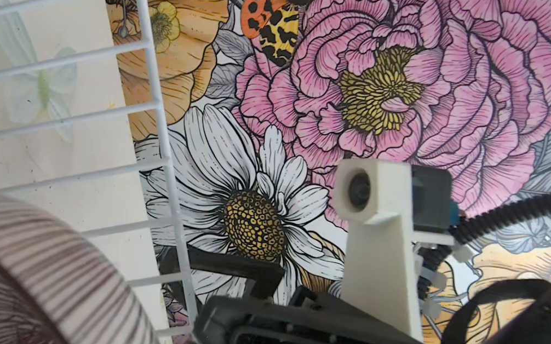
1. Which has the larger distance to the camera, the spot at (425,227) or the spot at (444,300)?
spot at (444,300)
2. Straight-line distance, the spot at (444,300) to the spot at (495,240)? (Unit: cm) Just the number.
9
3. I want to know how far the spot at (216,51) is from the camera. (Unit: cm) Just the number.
48
